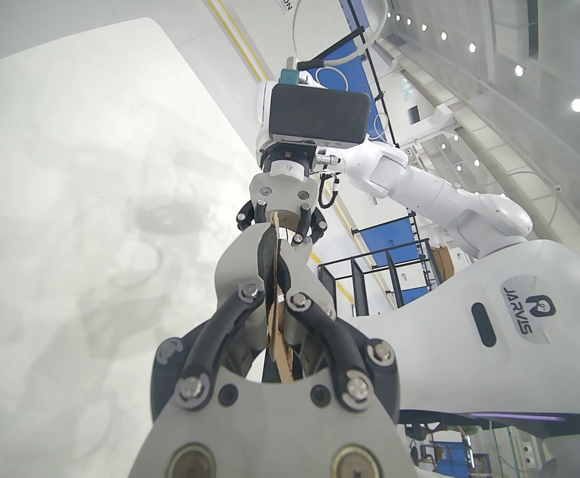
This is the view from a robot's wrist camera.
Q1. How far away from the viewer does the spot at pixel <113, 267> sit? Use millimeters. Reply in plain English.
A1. From the viewpoint of this photo, the spot at pixel <113, 267> is 267 mm away.

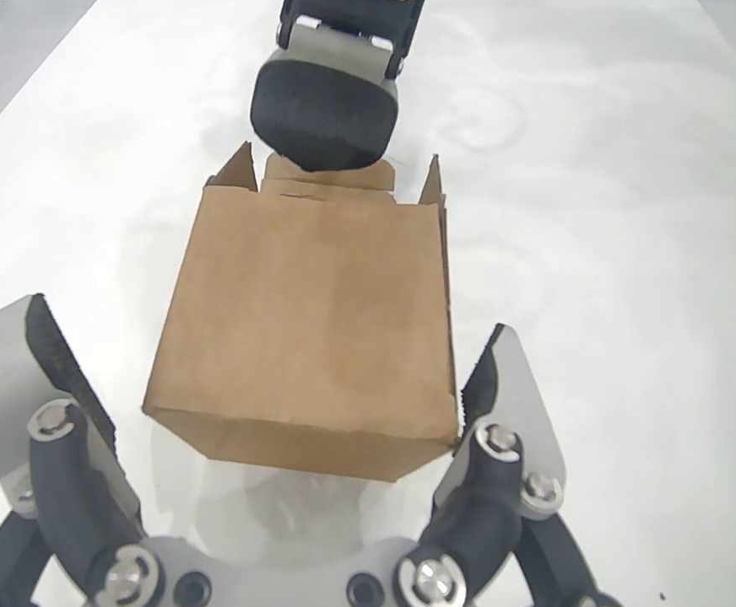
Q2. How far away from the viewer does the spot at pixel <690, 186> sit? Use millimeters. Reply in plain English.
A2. From the viewpoint of this photo, the spot at pixel <690, 186> is 290 mm away.

